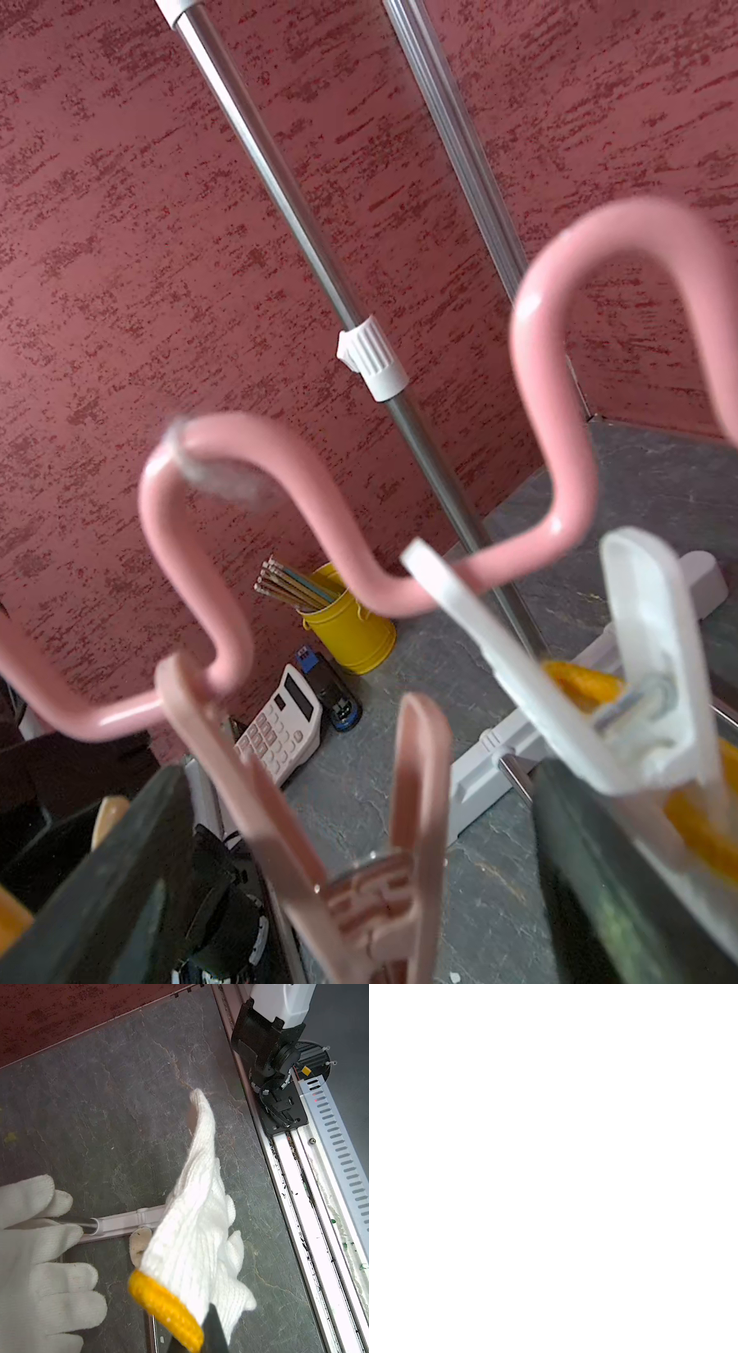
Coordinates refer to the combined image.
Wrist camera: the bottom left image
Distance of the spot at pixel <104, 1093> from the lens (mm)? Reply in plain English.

The depth of the spot at pixel <104, 1093> is 553 millimetres.

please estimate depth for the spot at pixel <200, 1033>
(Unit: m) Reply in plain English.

Along the camera's viewing axis, the spot at pixel <200, 1033> is 0.528 metres out.

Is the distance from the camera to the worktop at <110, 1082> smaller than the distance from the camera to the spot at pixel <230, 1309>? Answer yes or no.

No

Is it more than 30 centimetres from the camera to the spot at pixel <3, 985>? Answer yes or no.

Yes

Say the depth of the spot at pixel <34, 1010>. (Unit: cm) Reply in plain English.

The estimated depth of the spot at pixel <34, 1010> from the camera is 59.8 centimetres.

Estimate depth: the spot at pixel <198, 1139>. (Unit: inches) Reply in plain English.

From the lens, the spot at pixel <198, 1139> is about 4.7 inches away.

